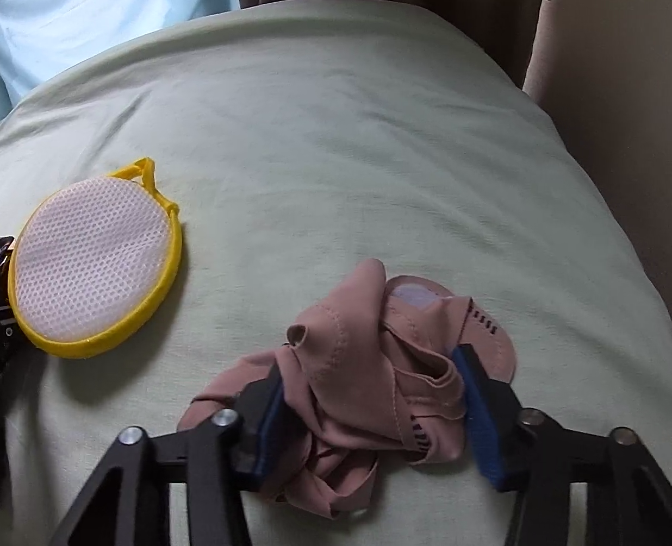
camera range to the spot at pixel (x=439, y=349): 104 mm.
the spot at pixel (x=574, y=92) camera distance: 356 mm.
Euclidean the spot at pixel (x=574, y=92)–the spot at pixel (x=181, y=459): 588 mm.
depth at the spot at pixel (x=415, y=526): 89 mm.
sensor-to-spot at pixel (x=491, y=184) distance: 181 mm.
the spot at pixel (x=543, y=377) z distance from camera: 115 mm.
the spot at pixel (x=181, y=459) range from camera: 69 mm.
